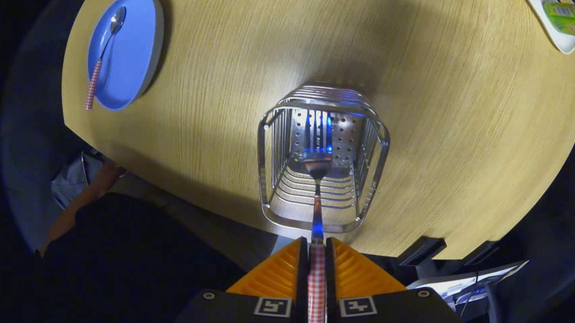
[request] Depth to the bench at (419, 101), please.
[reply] Maybe 17.3 centimetres.
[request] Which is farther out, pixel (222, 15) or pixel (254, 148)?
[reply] Pixel (254, 148) lies farther out.
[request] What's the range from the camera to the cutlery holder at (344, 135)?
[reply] Roughly 20.2 centimetres.
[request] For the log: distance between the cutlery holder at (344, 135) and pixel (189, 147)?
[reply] 20.3 centimetres or so.
